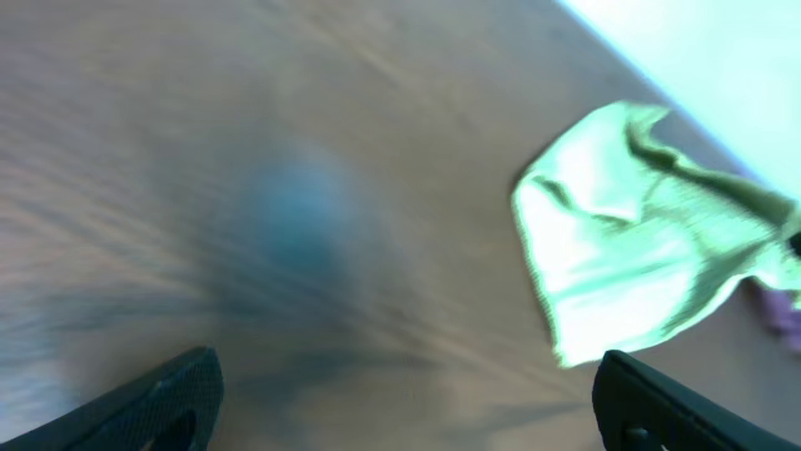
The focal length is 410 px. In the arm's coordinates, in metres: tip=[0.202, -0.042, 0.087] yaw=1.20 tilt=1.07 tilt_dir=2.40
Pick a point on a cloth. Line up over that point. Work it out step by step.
Cloth: at (621, 204)
Where the gripper would land: (264, 402)
Gap right in the image ≈ 0.304 m
Gap up in the image ≈ 0.193 m
Image right, in the arm's axes = (cos(yaw), sin(yaw)) = (cos(1.20), sin(1.20)) = (0.362, 0.932)
Image up, in the arm's axes = (-sin(yaw), cos(yaw)) = (-0.932, 0.362)
Move = gap right × image right + gap up × image up = 0.304 × (0.362, 0.932) + 0.193 × (-0.932, 0.362) = (-0.070, 0.353) m
Goal = tip + move = (0.202, -0.042) + (-0.070, 0.353) = (0.132, 0.311) m
Length of the move = √((-0.070)² + 0.353²) = 0.360 m
Lined up already (within 0.02 m)? 0.360 ≥ 0.02, so no
